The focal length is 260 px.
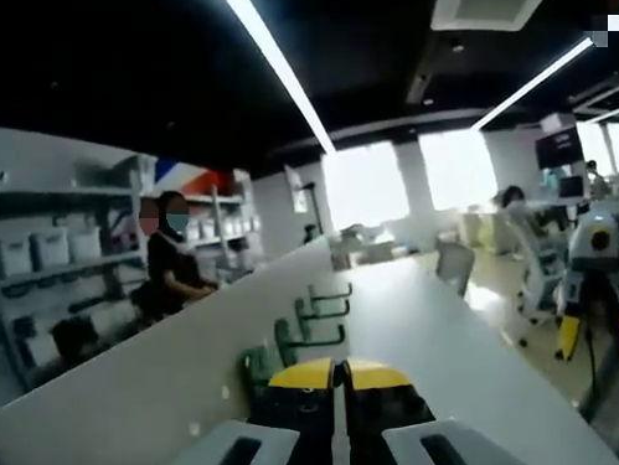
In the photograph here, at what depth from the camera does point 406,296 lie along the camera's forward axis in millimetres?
1063

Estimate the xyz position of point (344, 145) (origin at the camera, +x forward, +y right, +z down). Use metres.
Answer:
(5.180, 0.689, -1.780)

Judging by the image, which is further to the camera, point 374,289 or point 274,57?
point 274,57

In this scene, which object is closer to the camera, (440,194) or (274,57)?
(274,57)

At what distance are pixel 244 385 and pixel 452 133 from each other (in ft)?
19.076

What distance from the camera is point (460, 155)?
4609 millimetres

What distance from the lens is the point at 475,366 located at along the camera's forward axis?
1.499ft

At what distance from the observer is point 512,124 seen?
4.281 m

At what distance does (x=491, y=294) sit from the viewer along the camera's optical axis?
259.5 centimetres

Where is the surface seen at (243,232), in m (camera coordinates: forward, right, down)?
(4.386, -1.115, -0.001)

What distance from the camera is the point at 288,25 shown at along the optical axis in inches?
74.14

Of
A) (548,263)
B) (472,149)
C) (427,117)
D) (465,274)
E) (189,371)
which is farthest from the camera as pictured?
(472,149)

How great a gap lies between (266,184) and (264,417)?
5204mm

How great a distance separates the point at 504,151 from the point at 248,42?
5.345m

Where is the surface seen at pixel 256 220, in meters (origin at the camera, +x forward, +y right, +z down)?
(4.913, -1.007, -0.233)

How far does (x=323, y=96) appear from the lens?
3460 mm

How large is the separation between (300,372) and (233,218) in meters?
4.298

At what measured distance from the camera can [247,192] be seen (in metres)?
4.883

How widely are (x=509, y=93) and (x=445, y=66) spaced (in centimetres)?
189.1

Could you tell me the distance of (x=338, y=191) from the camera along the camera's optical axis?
5.235 meters

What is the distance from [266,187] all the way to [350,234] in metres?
2.167

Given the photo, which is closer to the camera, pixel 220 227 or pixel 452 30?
pixel 452 30

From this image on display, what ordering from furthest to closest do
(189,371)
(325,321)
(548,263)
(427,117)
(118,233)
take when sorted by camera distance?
1. (427,117)
2. (118,233)
3. (548,263)
4. (325,321)
5. (189,371)
